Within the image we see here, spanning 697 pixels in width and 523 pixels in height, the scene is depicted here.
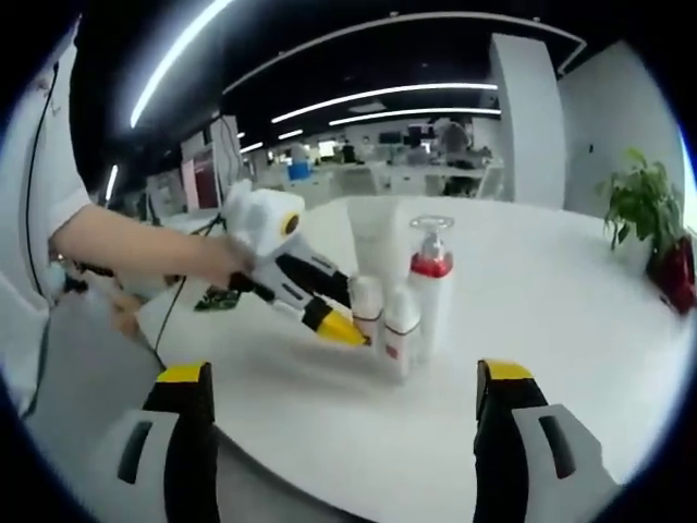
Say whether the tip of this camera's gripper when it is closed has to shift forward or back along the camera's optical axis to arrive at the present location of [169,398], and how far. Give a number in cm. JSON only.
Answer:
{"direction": "back", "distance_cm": 6.8}

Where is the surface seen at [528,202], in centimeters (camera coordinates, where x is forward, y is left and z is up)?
(201.2, -217.0, 71.5)

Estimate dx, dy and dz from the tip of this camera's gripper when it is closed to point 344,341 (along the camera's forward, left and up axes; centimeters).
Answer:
(9.3, 1.1, -2.3)

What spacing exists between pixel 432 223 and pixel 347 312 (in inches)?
8.55

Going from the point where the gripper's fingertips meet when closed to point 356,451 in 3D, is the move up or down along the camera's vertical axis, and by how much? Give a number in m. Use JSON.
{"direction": "down", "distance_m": 0.122}

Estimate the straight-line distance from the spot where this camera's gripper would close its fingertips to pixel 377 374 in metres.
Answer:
0.146

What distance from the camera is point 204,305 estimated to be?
0.429m

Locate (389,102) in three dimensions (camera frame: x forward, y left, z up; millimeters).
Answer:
(3795, -902, 3231)

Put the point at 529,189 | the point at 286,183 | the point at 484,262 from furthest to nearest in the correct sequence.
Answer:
the point at 286,183, the point at 529,189, the point at 484,262

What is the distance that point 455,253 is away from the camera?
497 millimetres

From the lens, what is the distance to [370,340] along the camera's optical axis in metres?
0.230

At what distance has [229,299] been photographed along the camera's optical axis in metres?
0.445

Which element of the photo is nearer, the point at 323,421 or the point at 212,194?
the point at 323,421

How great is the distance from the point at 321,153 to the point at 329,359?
5.052 meters

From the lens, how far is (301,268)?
0.264 meters

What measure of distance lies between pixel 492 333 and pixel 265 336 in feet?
1.114

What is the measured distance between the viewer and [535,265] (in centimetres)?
38.8

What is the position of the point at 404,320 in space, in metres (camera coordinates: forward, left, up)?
(0.192, -0.052, -0.051)

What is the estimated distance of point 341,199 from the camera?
4.120 ft

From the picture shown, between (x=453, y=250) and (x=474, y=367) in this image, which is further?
(x=453, y=250)

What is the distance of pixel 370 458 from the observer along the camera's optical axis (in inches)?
6.08

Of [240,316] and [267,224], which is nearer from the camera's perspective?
[267,224]

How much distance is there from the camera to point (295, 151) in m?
4.324

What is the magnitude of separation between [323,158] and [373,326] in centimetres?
497.6

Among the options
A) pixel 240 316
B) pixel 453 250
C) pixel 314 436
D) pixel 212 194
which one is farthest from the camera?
pixel 212 194

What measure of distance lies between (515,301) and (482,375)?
0.322m

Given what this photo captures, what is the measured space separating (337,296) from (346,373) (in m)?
0.095
